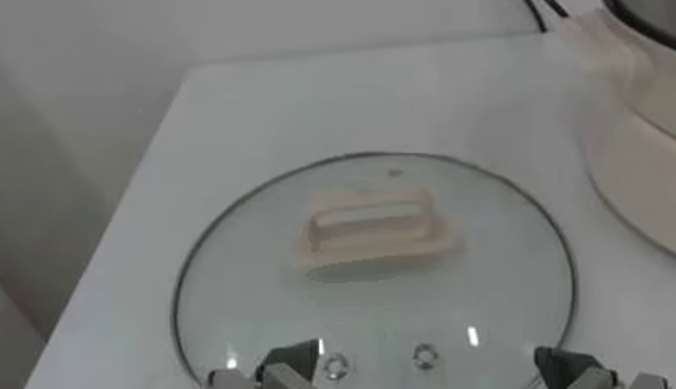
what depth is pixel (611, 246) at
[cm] 36.4
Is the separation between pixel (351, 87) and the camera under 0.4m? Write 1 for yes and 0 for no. 0
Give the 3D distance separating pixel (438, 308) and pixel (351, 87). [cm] 33.3
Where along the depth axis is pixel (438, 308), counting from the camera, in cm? 33.1
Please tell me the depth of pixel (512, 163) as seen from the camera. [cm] 45.7
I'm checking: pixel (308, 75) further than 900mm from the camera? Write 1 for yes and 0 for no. 0
